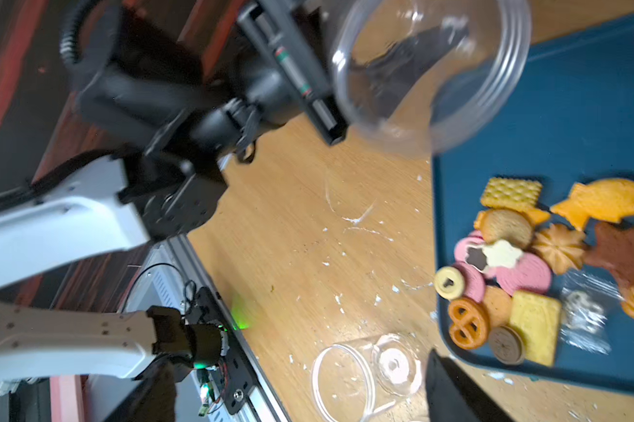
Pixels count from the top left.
Q1. From the fingertips, how far forward (along the gripper axis) is the blue tray seen at [612, 109]?
1. 9.6 in
2. 15.5 in
A1. 1. 9.6 in

Q2. Q: in the gripper's frame, how should the end effector translate to align with the blue tray seen at [612, 109]?
1. left: 11.5 in, up: 0.7 in
2. right: 11.5 in, up: 0.7 in
A2. 2. right: 11.5 in, up: 0.7 in

